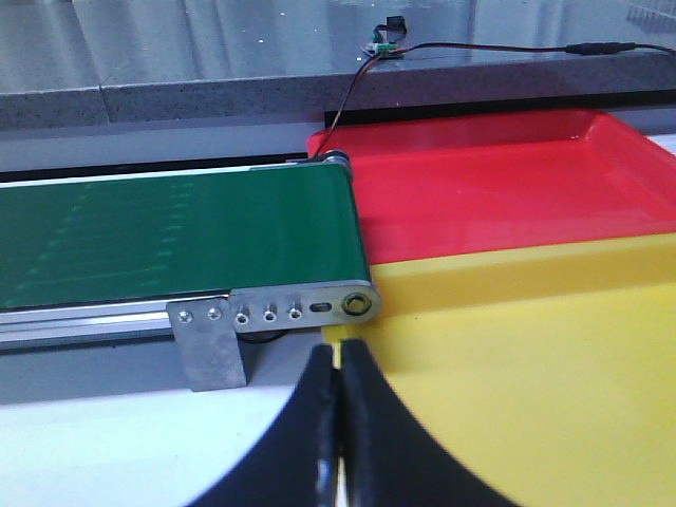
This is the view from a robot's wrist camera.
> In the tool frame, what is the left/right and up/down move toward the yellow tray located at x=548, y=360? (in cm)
12.4 to the right, 10.7 down
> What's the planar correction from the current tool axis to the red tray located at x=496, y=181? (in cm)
15.4 to the right, 5.4 down
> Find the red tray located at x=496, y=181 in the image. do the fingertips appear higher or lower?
lower
